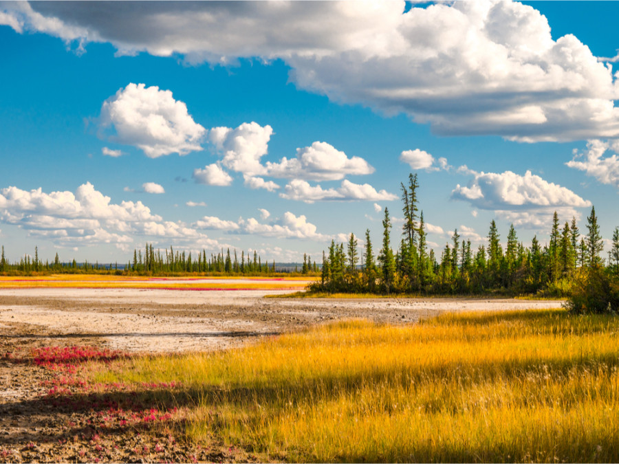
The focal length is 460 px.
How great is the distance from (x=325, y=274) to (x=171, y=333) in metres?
35.2

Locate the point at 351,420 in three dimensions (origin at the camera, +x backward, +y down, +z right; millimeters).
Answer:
(-7277, 3005, 675)

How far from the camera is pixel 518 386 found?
326 inches

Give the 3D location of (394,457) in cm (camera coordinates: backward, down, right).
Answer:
(-607, 300, 113)

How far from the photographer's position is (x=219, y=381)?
1084cm

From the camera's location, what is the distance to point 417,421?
263 inches

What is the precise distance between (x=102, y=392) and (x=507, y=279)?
181 feet

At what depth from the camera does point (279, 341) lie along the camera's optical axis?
642 inches

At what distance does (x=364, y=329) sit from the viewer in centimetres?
1889

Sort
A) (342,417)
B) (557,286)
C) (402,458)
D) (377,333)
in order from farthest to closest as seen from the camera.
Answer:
(557,286) > (377,333) > (342,417) > (402,458)

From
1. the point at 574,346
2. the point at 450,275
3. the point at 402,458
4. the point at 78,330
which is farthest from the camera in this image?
the point at 450,275

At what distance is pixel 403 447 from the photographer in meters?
6.21

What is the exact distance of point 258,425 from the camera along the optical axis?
7418 millimetres

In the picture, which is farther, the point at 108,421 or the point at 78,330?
the point at 78,330

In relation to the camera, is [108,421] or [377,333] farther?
[377,333]

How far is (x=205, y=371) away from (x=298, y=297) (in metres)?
35.2

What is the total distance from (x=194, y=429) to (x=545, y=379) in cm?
641

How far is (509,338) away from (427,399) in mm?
7356

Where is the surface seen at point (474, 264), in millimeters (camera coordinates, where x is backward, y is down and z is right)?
(-72062, 5105, 26120)

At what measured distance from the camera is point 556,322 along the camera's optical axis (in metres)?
17.3

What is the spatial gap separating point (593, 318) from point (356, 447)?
14259 millimetres

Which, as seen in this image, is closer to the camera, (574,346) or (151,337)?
(574,346)

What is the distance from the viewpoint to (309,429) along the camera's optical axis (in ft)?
23.2
